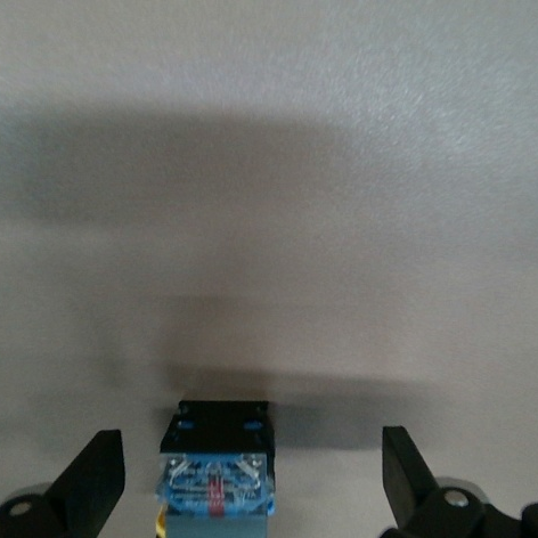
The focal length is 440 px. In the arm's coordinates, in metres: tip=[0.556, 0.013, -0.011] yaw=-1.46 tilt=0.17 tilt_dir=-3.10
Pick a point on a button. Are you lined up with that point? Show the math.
Button: pixel (214, 472)
Going straight down, the gripper lands at: (253, 435)
Error right in the picture ≈ -0.009 m
Error up in the picture ≈ 0.012 m, after correcting for the viewing angle (in raw pixels, the point is below the landing spot)
Picture right, in the arm's axes = (cos(yaw), sin(yaw)) = (cos(-1.46), sin(-1.46)) = (0.111, -0.994)
Picture up, in the arm's axes = (-sin(yaw), cos(yaw)) = (0.994, 0.111)
Move = error right × picture right + error up × picture up = -0.009 × (0.111, -0.994) + 0.012 × (0.994, 0.111) = (0.011, 0.010) m
New position = tip + move = (0.556, 0.013) + (0.011, 0.010) = (0.567, 0.023) m
Length of the move = √(0.011² + 0.010²) = 0.015 m
Lined up (within 0.02 m)? 0.015 < 0.02, so yes
